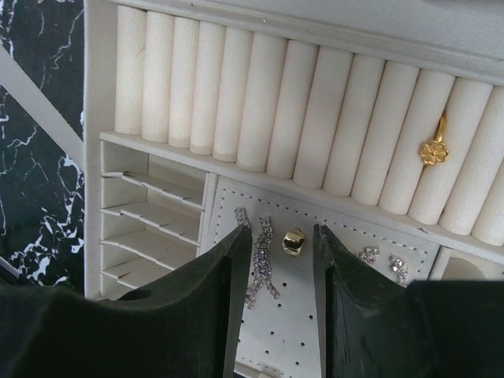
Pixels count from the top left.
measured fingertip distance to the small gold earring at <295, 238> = 0.9 cm
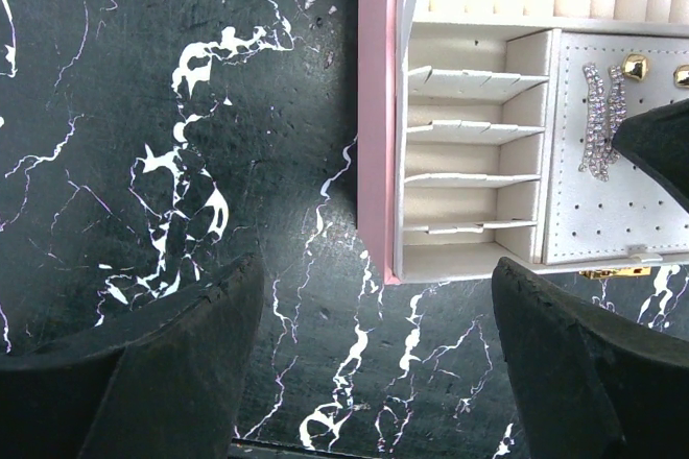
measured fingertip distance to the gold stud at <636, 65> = 13.9 cm
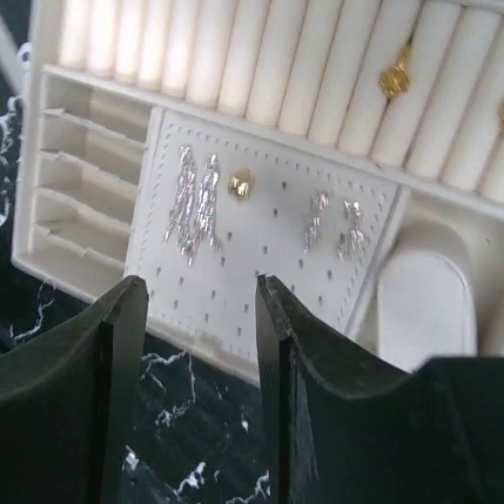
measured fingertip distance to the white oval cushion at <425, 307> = 8.8 cm
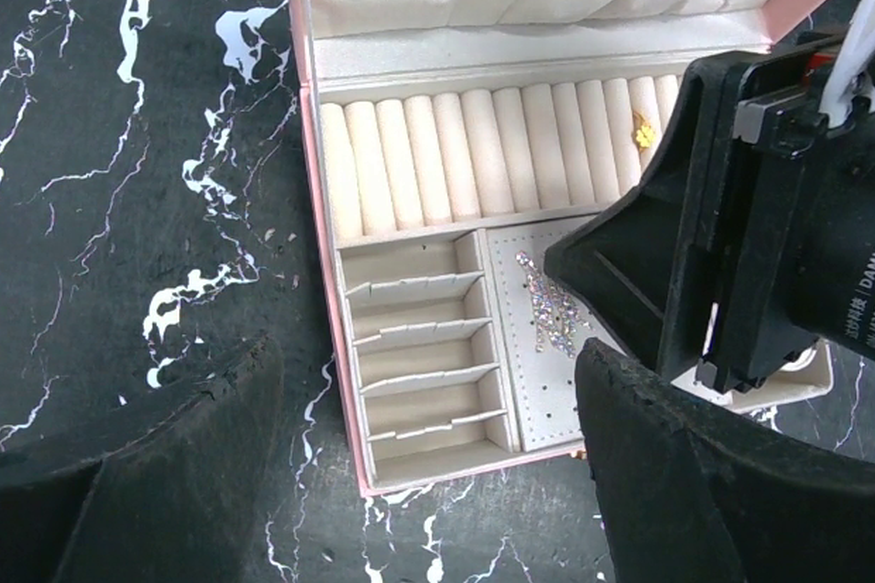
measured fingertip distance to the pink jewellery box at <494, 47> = 16.8 cm
